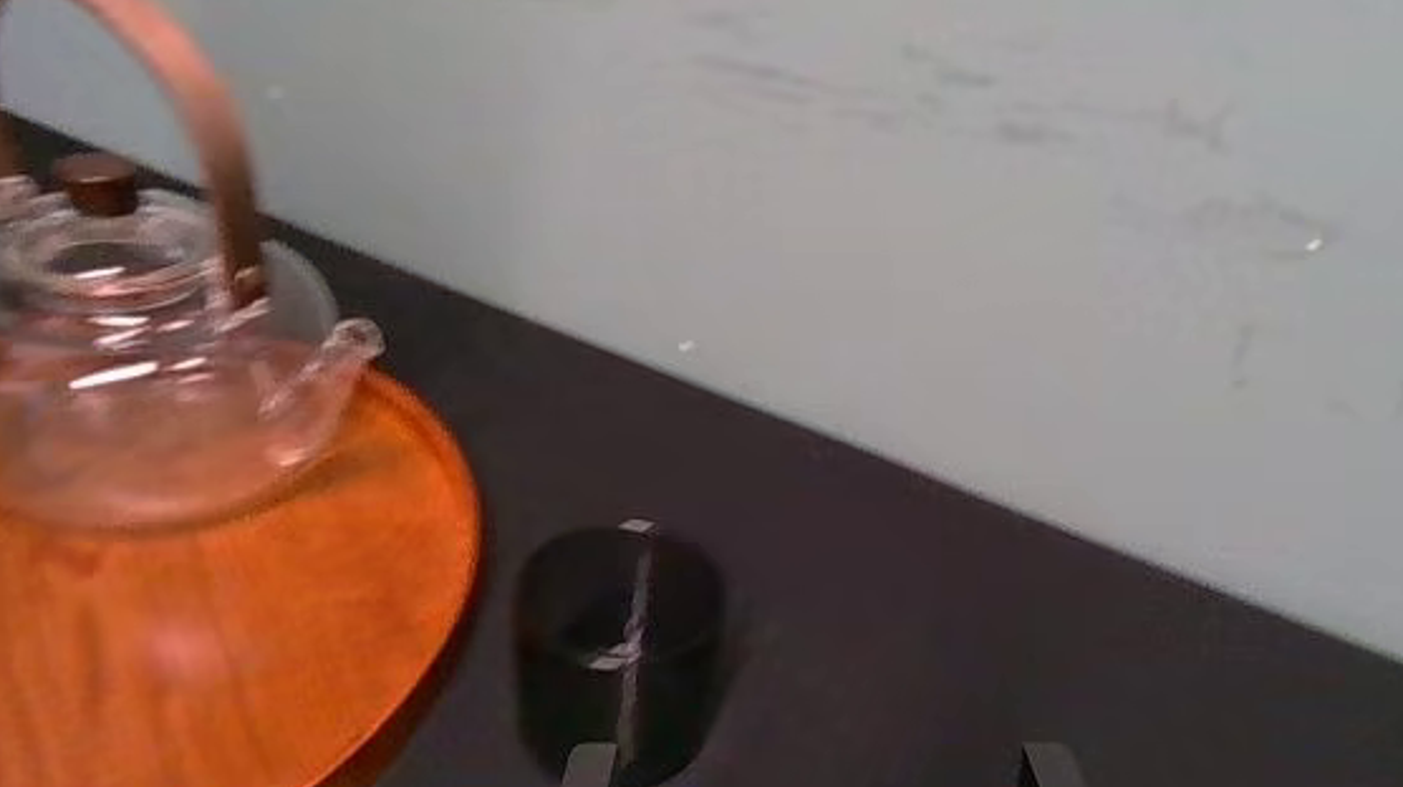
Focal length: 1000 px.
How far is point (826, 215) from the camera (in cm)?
45.8
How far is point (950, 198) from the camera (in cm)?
42.8
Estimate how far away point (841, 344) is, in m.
0.485
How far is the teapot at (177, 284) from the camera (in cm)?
34.4
